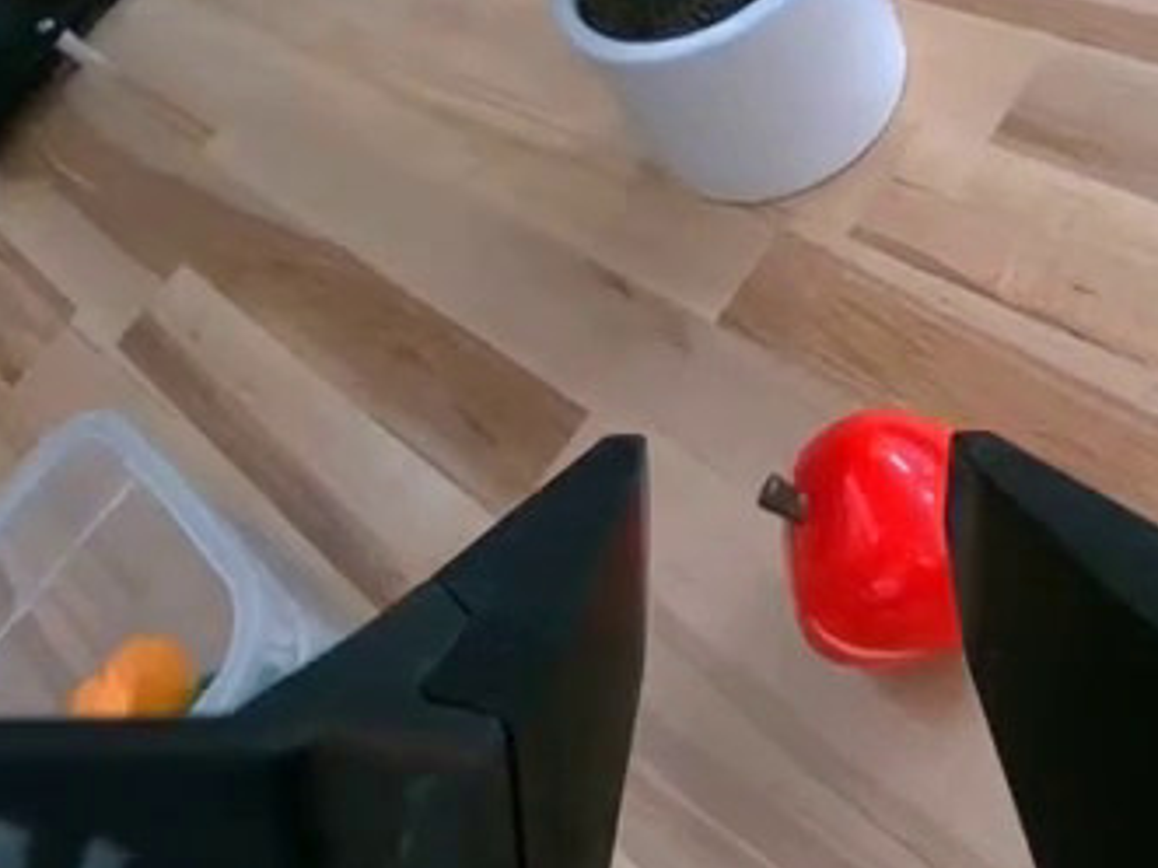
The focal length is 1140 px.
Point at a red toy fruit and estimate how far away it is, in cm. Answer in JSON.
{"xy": [858, 498], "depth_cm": 25.1}
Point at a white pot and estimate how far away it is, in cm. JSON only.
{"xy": [757, 96], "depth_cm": 33.1}
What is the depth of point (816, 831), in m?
0.271
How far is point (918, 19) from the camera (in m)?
0.388
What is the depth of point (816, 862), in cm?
26.8
